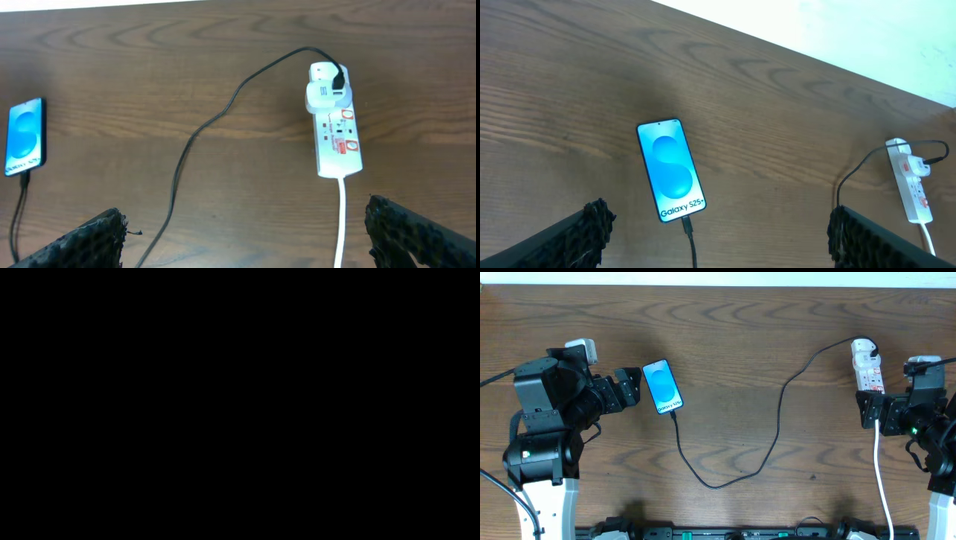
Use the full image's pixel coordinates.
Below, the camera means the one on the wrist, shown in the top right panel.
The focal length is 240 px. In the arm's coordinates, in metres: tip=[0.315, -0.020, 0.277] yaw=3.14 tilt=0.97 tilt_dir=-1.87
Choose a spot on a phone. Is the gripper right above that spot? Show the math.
Phone: pixel (671, 170)
Going straight down, the gripper lands at: (637, 241)
Error right in the image: about 0.034 m
Error up in the image: about 0.101 m
Image right, in the arm's axes = (cos(yaw), sin(yaw)) = (cos(3.14), sin(3.14)) = (-1.000, 0.002)
Image up, in the arm's axes = (-sin(yaw), cos(yaw)) = (-0.002, -1.000)
Move = error right * image right + error up * image up = 0.034 * (-1.000, 0.002) + 0.101 * (-0.002, -1.000) = (-0.034, -0.101) m
Target = tip + move = (0.315, -0.020) + (-0.034, -0.101) = (0.281, -0.121) m
Distance to move = sqrt((-0.034)^2 + (-0.101)^2) = 0.107 m
Lined up (within 0.02 m)? 0.107 >= 0.02, so no
